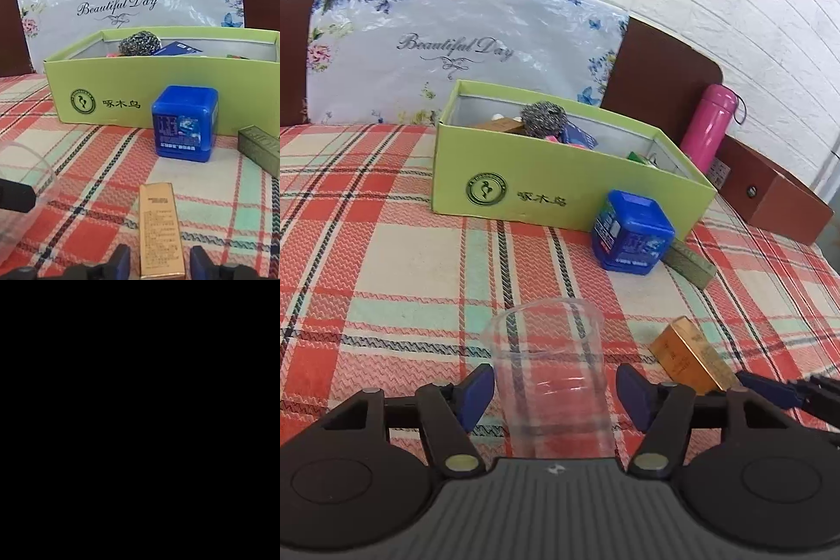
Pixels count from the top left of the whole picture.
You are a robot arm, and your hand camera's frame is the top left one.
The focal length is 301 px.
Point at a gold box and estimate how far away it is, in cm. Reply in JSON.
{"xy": [160, 232], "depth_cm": 15.5}
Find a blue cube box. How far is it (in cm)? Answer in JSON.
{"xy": [186, 124], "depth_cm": 26.2}
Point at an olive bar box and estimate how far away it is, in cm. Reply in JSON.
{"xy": [267, 152], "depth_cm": 25.3}
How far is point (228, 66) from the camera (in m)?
0.267
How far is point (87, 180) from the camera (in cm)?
27.2
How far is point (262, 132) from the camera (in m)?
0.274
